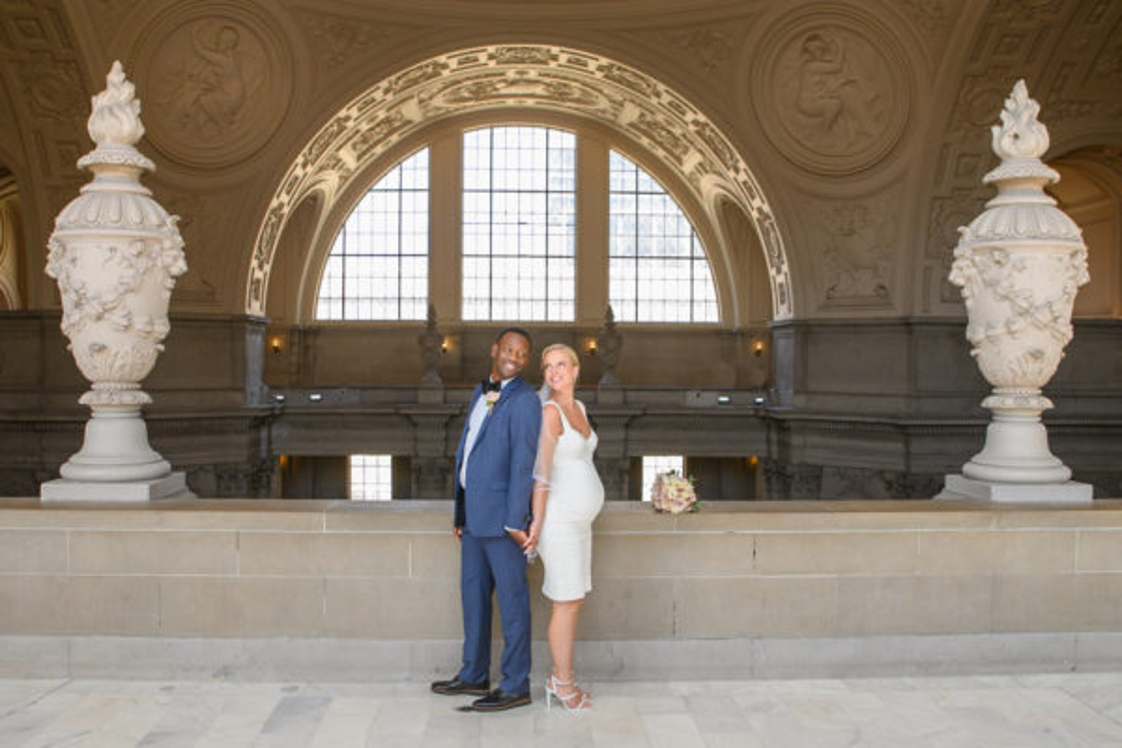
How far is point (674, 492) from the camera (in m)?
5.52
